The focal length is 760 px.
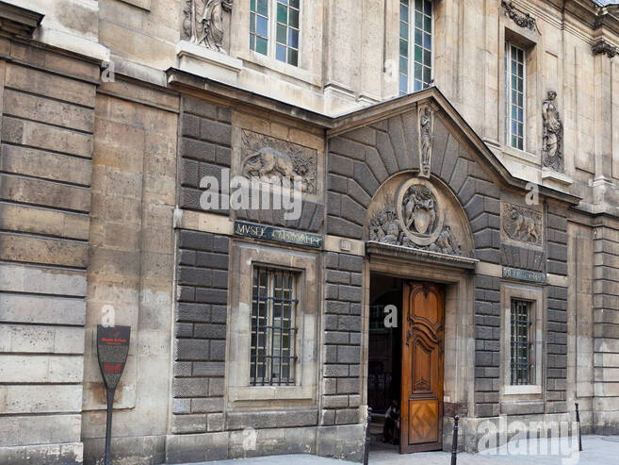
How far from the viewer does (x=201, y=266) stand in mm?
11006

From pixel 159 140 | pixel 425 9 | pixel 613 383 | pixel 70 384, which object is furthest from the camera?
pixel 613 383

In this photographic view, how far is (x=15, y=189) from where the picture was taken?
8.97m

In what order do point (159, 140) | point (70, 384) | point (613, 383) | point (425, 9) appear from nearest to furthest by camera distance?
point (70, 384) → point (159, 140) → point (425, 9) → point (613, 383)

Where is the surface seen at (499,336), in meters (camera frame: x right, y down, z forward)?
(3.91, 2.15, 16.02)

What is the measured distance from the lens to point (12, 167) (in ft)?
29.5

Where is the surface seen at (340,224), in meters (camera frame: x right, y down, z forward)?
(0.51, -0.13, 12.93)

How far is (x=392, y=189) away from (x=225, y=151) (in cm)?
385

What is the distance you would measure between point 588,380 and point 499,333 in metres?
4.12

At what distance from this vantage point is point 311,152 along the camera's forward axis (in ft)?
41.7

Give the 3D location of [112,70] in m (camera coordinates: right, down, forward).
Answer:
(-2.71, -2.23, 10.26)

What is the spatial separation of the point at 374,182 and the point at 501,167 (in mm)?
3766

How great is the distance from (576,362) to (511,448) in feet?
12.4

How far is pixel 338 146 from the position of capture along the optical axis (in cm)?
1309

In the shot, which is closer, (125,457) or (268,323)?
(125,457)

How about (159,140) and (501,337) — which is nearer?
(159,140)

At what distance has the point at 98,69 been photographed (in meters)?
9.92

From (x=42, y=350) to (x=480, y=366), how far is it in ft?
30.6

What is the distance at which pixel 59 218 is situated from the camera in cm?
934

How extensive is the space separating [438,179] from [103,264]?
731 cm

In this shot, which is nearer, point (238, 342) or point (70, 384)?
point (70, 384)

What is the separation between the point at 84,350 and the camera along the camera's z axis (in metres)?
9.57

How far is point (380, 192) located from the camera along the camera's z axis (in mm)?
13867
